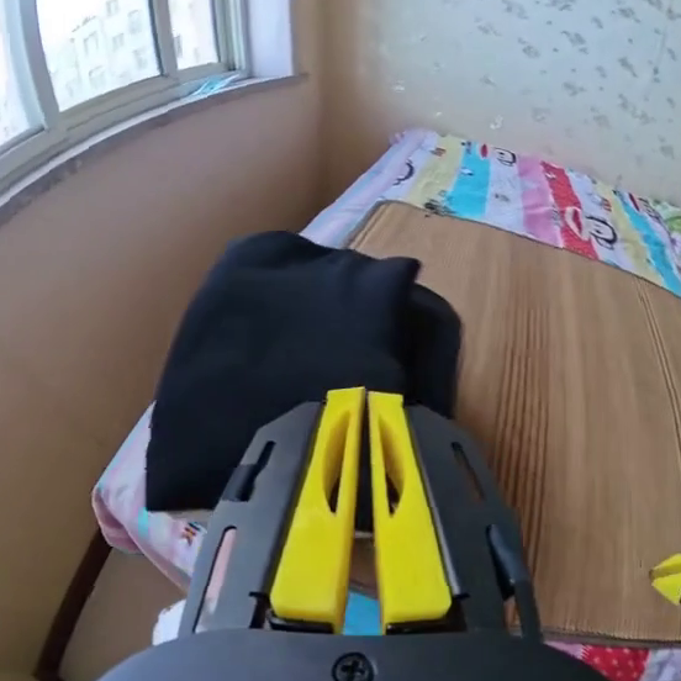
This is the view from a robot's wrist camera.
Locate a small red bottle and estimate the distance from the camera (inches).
No small red bottle in view.
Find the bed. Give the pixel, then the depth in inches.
(x=637, y=438), 13.4 in
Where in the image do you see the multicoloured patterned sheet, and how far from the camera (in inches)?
(x=626, y=216), 33.6 in
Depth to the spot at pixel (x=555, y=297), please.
21.1 in.
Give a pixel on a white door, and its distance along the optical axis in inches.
No white door in view.
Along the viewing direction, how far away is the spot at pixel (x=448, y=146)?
44.1 in.
